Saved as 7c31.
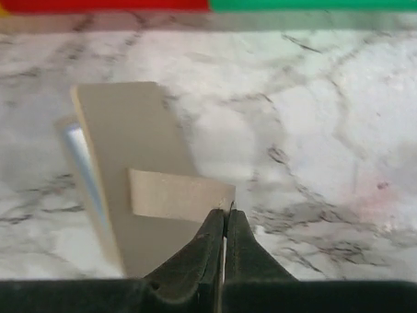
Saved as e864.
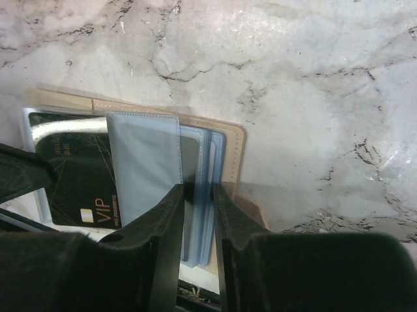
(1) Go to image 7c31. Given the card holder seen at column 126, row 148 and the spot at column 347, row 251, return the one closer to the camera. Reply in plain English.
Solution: Of the card holder seen at column 126, row 148 and the spot at column 347, row 251, the one in front from the camera's view is the card holder seen at column 126, row 148.
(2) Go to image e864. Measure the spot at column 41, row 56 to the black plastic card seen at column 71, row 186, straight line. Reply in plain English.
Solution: The distance from the spot at column 41, row 56 to the black plastic card seen at column 71, row 186 is 9.4 cm.
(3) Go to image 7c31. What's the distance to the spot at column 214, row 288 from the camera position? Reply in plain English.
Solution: The camera sees the spot at column 214, row 288 at a depth of 7.4 cm.
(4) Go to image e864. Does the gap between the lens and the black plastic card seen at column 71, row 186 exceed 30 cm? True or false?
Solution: False.
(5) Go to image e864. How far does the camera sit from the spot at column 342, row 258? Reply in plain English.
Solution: Seen from the camera, the spot at column 342, row 258 lies at a depth of 3.2 cm.
